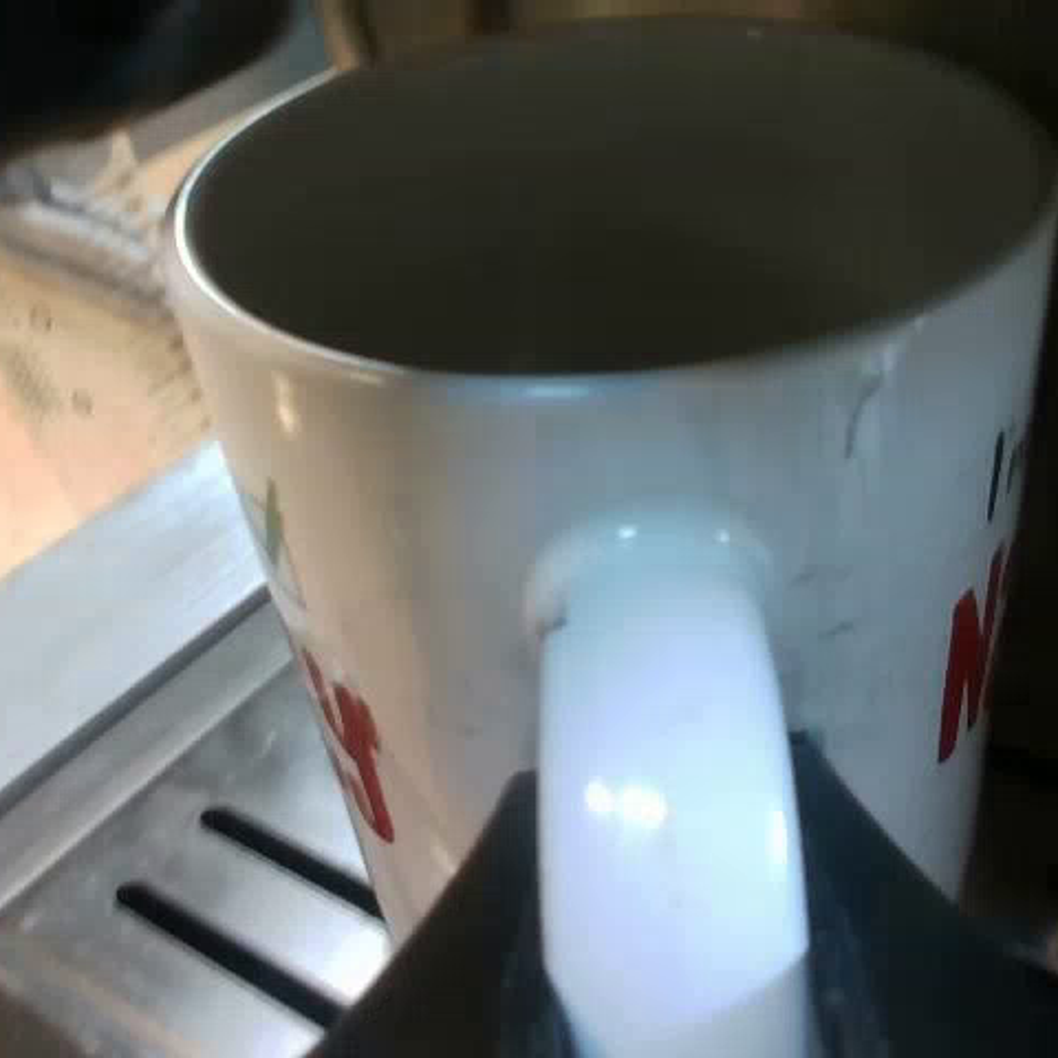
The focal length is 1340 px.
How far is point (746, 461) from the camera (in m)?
0.103
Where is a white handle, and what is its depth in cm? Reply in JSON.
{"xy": [664, 750], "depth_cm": 8.7}
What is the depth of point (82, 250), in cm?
28.7
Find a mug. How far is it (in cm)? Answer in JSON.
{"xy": [598, 419], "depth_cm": 9.8}
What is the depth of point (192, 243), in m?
0.127
